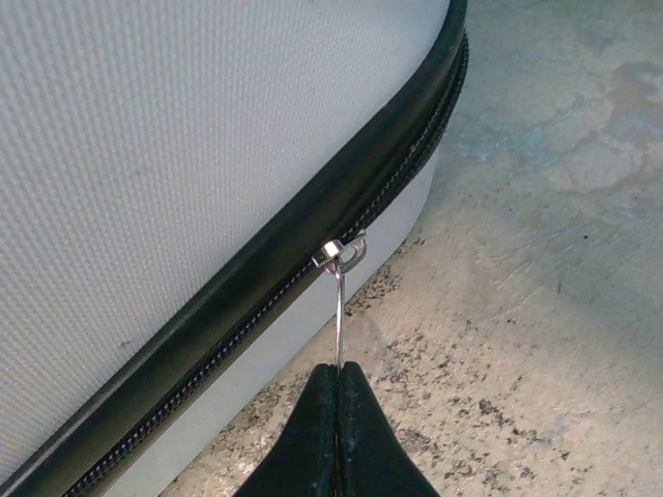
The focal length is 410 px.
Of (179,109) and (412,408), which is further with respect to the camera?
(412,408)

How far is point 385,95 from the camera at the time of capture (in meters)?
0.089

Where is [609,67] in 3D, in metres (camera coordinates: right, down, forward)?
(0.142, -0.091, 0.206)

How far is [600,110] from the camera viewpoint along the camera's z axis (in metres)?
0.200

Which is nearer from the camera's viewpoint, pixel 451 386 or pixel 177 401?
pixel 177 401

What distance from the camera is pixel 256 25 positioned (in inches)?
2.41

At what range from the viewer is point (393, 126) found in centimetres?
8.9

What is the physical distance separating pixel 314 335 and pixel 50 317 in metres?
0.145

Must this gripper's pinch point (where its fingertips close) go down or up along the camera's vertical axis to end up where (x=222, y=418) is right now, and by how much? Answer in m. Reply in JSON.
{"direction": "down", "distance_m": 0.040}

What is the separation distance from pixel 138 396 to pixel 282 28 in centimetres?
7.4

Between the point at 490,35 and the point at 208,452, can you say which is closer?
the point at 208,452

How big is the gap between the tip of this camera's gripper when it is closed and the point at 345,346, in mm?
99

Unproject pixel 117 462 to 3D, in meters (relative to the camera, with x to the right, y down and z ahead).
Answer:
(-0.047, 0.048, 0.088)

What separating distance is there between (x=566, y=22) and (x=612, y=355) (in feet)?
0.577

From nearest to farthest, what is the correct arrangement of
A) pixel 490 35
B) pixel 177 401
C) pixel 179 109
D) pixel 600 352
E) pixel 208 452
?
pixel 179 109 < pixel 177 401 < pixel 600 352 < pixel 208 452 < pixel 490 35

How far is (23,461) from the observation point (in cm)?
7.4

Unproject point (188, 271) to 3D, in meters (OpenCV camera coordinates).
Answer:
(-0.027, 0.005, 0.076)

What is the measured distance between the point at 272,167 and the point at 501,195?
0.154m

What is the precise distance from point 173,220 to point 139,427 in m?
0.049

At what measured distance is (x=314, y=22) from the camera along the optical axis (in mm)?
68

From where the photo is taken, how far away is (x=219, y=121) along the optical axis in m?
0.065

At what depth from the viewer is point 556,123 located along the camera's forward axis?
0.203 m

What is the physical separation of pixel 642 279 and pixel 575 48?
0.126m

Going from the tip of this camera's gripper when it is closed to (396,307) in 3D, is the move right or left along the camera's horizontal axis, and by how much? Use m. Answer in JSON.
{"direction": "right", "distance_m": 0.029}

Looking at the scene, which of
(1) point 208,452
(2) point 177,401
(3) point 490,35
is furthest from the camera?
(3) point 490,35

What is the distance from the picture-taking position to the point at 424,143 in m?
0.101

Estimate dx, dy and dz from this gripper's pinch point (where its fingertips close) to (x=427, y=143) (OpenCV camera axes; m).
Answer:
(0.023, -0.059, 0.007)
